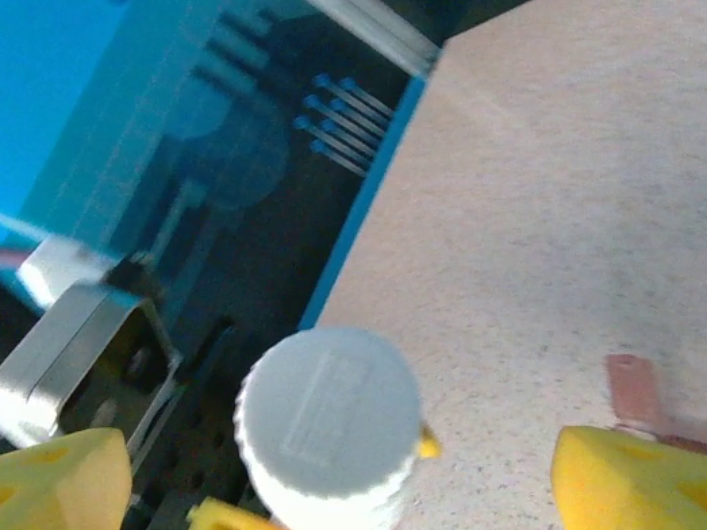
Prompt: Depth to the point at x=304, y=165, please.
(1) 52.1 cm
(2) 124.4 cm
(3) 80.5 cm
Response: 3

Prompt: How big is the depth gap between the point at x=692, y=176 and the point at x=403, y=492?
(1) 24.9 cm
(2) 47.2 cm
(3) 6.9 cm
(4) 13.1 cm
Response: 1

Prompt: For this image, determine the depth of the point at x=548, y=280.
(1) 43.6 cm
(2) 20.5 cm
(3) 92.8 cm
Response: 1

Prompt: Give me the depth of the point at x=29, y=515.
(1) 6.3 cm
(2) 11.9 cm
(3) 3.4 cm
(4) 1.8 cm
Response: 1

